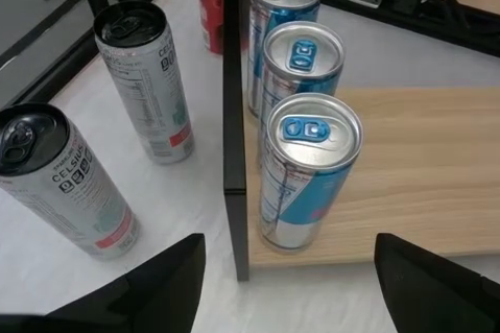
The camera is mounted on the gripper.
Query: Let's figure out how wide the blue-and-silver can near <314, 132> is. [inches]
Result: I'd say 1.8 in.
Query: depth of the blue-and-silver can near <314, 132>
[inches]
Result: The depth is 7.1 in.
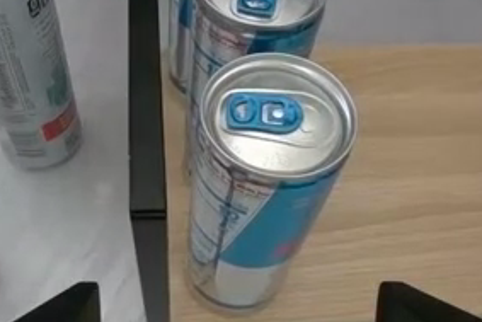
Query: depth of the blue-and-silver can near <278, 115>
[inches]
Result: The depth is 7.1 in.
